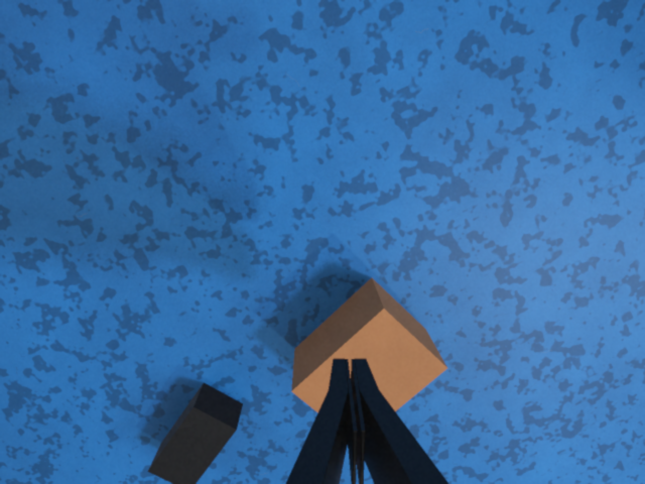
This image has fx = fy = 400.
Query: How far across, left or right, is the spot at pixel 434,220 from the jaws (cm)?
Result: Right: 4.8cm
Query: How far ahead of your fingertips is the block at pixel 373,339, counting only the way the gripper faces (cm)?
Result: 3.9cm
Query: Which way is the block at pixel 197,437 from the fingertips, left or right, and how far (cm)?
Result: Left: 7.5cm
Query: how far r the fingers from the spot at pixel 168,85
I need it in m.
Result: 0.149m
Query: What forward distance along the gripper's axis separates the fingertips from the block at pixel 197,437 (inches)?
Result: 2.1in
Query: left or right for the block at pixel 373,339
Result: Right
